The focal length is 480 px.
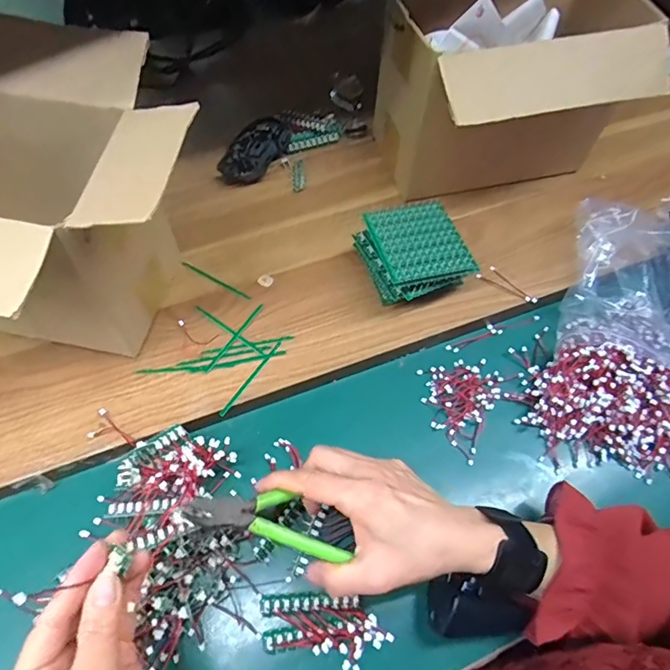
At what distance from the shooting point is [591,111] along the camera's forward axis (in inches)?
16.84

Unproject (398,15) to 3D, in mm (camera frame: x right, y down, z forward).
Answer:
(60, -303, 459)

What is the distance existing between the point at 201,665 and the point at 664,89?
911mm

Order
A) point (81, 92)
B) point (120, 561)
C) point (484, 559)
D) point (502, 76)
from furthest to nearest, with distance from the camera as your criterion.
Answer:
point (502, 76), point (81, 92), point (484, 559), point (120, 561)

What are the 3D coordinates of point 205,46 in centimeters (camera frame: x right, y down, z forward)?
(-17.8, -39.8, 66.3)

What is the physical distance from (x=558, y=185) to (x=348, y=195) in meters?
0.242

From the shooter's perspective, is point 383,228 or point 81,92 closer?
point 81,92

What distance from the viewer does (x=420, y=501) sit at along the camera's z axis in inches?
12.70

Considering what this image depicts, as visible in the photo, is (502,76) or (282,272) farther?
(502,76)

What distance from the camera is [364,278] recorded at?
0.486m

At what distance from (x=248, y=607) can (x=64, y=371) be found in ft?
0.859

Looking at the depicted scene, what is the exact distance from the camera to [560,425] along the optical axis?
43.6 cm

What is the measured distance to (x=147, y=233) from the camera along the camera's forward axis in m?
0.425

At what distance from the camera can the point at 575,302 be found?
1.554 feet

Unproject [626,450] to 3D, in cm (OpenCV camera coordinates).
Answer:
(26.0, 10.3, 42.8)

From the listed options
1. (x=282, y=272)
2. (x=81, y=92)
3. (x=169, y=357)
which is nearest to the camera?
(x=81, y=92)

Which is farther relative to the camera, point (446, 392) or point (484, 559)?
point (446, 392)

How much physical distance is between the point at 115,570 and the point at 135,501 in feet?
0.399

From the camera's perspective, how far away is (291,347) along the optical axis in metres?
0.454

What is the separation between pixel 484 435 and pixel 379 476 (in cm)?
15.6

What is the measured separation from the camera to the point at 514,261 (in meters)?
0.505

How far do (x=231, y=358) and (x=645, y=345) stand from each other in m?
0.402

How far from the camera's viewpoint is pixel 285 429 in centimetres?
43.9
